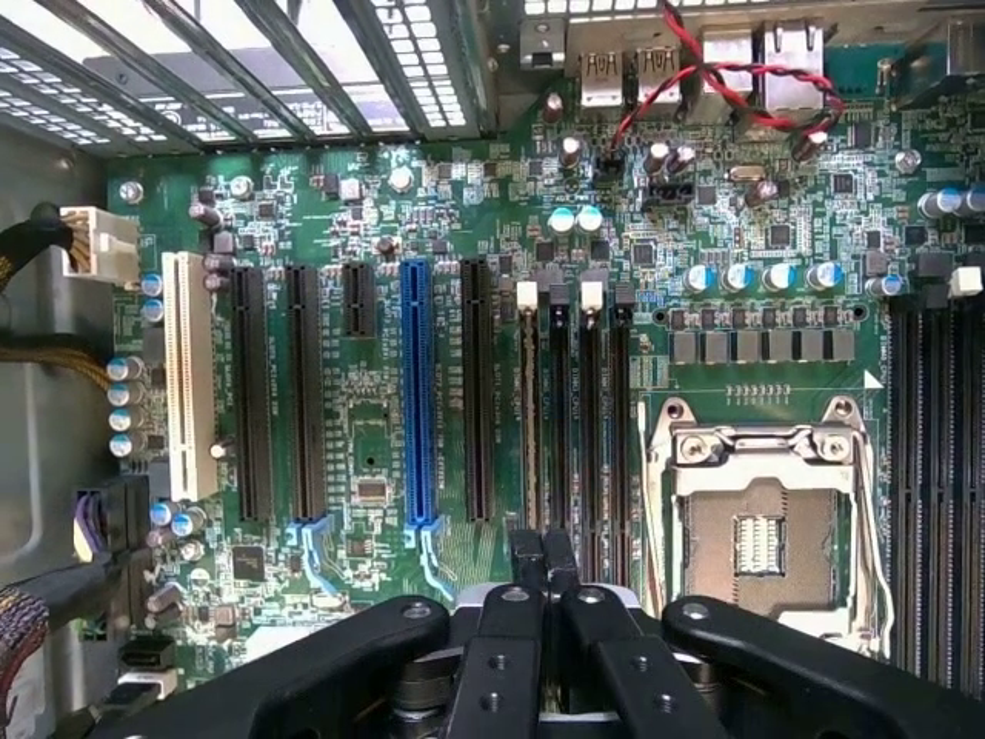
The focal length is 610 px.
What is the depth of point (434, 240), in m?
0.21
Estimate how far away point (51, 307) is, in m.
0.21
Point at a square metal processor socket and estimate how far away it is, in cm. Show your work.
Pixel: (762, 524)
Edge pixels: (648, 525), (875, 523)
Apparent size = sqrt((875 - 648)^2 + (525 - 523)^2) = 227 px
Real size: about 7.4 cm
Depth = focal length * real size / apparent size = 610 * 7.4 / 227 = 19.9 cm
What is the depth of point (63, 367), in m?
0.21
